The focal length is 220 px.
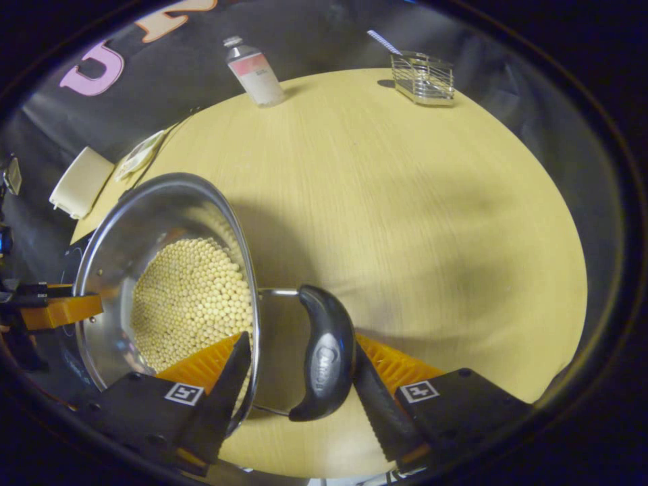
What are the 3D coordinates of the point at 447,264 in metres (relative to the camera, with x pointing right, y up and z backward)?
(0.100, -0.018, -0.155)

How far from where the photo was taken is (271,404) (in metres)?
0.129

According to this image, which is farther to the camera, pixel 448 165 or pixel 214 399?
pixel 448 165

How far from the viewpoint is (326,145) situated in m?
0.239

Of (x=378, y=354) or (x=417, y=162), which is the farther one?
(x=417, y=162)

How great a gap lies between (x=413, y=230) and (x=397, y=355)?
0.369 feet

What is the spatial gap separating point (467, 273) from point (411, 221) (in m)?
0.070

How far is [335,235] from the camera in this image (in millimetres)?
185

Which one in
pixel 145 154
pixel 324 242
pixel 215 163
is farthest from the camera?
pixel 145 154

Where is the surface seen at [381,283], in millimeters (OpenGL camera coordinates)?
(45, -35, -160)

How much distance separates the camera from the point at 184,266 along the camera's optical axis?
0.658ft

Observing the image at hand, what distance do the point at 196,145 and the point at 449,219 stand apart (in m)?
0.422

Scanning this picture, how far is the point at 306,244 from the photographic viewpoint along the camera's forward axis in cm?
18.7

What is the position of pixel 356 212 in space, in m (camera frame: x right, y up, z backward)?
(0.029, 0.030, -0.191)

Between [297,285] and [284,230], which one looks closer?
[297,285]

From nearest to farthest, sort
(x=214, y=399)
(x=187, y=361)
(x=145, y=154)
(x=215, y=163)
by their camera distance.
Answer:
(x=214, y=399) → (x=187, y=361) → (x=215, y=163) → (x=145, y=154)

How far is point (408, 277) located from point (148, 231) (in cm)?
27.9

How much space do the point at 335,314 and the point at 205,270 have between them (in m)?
0.155

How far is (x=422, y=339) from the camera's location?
134mm

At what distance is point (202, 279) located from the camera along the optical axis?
19.1 cm

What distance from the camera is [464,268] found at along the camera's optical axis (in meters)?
0.150

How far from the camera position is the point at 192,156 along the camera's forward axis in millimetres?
306

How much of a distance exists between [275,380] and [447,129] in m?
0.369
